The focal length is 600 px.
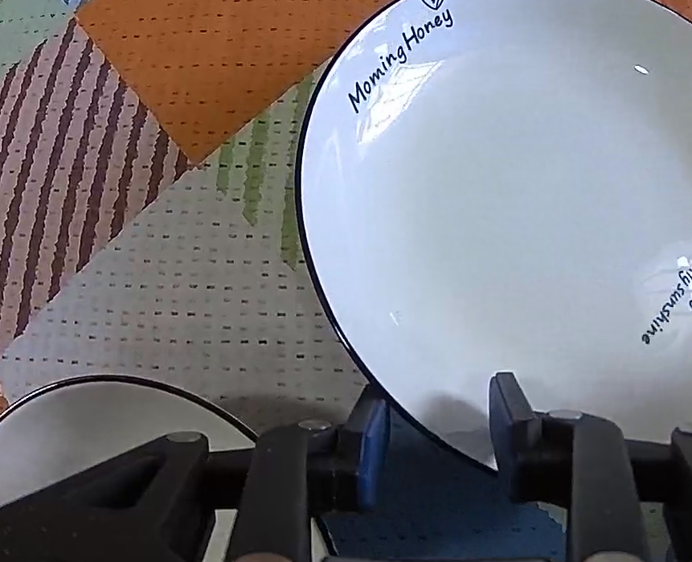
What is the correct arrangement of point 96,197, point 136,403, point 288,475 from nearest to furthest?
point 288,475 < point 136,403 < point 96,197

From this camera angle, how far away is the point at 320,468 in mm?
99

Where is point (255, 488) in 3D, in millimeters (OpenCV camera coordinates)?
(-14, 29, 82)

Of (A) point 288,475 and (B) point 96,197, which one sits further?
(B) point 96,197

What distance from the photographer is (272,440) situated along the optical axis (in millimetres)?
97

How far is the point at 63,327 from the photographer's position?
216mm

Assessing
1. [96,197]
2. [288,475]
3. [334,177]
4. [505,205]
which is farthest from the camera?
[96,197]

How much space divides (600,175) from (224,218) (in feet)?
0.478

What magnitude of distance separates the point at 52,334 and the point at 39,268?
28mm

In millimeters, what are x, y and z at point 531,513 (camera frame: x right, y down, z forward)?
(64, 84, 195)

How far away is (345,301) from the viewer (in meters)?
0.161

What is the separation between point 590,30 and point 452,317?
0.135 meters

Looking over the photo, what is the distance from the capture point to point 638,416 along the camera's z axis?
0.553ft

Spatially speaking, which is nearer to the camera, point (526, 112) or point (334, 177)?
point (334, 177)

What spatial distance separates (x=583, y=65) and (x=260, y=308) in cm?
16.0

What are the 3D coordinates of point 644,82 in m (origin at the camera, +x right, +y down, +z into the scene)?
(0.121, -0.082, 0.215)

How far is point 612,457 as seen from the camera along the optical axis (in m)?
0.084

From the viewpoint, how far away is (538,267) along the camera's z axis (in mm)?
199

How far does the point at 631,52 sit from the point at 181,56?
0.197m

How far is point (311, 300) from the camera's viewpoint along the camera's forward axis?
0.219m

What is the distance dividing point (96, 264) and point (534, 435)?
18.2cm

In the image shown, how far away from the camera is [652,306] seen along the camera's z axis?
0.192m

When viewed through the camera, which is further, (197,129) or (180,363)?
(197,129)
